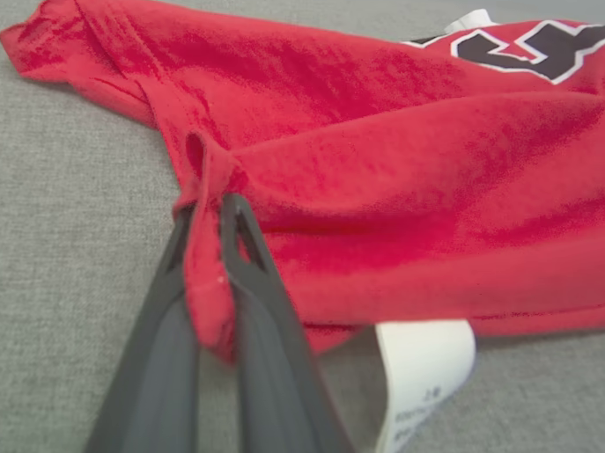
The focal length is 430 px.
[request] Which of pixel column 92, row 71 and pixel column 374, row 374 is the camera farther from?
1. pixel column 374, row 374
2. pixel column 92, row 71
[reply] 2.
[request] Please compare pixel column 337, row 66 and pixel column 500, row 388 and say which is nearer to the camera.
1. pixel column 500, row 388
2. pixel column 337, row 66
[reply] 1.
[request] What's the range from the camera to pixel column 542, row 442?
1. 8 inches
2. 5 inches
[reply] 2.
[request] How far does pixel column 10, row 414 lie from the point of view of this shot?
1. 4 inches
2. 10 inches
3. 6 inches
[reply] 1.
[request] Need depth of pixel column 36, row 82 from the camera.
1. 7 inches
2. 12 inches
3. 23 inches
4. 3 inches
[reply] 1.
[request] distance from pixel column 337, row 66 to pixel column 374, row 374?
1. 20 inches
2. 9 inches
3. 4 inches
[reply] 3.
